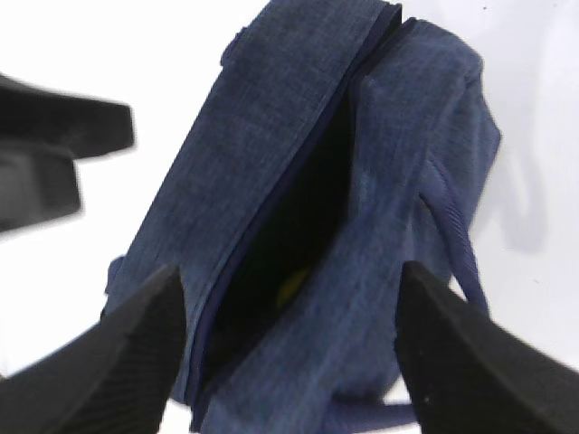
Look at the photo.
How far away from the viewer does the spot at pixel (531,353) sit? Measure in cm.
7.7 cm
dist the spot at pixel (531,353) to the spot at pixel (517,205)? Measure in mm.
275 mm
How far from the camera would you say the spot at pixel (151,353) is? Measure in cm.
9.4 cm
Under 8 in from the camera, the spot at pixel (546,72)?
nope
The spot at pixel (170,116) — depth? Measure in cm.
45.6 cm
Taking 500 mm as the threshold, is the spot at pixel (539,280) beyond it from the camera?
nope
